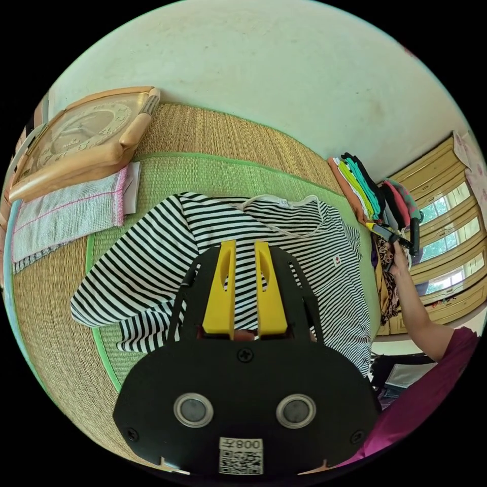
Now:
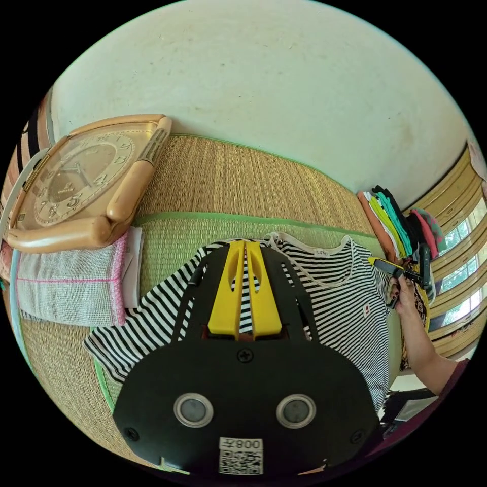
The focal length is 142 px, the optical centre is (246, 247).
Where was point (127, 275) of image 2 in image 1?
[127, 190]
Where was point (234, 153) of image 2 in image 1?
[211, 116]
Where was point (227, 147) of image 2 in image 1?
[205, 112]
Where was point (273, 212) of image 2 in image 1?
[243, 157]
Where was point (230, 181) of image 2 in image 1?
[208, 135]
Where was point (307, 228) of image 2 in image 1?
[273, 172]
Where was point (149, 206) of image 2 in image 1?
[144, 150]
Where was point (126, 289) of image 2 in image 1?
[127, 199]
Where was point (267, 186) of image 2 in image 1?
[239, 140]
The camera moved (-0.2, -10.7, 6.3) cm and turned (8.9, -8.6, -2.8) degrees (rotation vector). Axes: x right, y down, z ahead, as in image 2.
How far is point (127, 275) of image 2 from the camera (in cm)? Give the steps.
Match in image 1: (127, 190)
Lens distortion: too large to triangulate
Estimated depth ≈ 14.6 cm
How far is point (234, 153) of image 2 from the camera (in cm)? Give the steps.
Match in image 1: (211, 116)
Lens distortion: too large to triangulate
Estimated depth ≈ 34.2 cm
